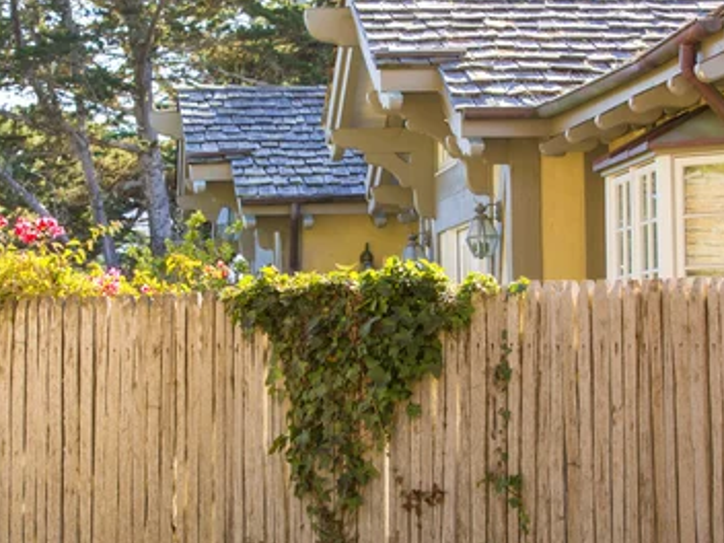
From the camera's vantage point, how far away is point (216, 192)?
66.8 feet

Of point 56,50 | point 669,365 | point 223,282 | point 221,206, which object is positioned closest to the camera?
point 669,365

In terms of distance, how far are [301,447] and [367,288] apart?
0.77 meters

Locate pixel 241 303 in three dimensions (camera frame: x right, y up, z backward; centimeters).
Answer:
(-54, -14, -699)

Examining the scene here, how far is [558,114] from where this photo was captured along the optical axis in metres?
10.8

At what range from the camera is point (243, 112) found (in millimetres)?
20263

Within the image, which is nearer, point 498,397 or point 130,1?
point 498,397

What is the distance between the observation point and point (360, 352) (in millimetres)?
6747

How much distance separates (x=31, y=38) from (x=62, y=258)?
75.0 ft

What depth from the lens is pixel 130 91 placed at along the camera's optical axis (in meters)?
29.5

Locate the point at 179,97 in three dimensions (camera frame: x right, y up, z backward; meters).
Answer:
(-2.43, 2.32, -20.72)

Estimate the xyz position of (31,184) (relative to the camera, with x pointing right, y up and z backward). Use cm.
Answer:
(-660, 175, -3095)

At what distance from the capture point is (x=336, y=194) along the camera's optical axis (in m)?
17.9

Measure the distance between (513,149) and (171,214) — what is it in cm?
2119

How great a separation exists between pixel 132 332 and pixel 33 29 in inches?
936

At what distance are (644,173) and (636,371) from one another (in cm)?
386

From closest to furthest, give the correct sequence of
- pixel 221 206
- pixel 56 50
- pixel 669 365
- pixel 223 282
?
pixel 669 365 → pixel 223 282 → pixel 221 206 → pixel 56 50

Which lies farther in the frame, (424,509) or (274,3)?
(274,3)

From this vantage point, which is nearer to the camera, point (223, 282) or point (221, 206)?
point (223, 282)

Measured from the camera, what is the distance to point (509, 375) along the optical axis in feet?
21.9

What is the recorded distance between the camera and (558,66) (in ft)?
38.1

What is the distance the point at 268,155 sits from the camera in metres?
19.0

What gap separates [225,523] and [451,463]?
109 cm
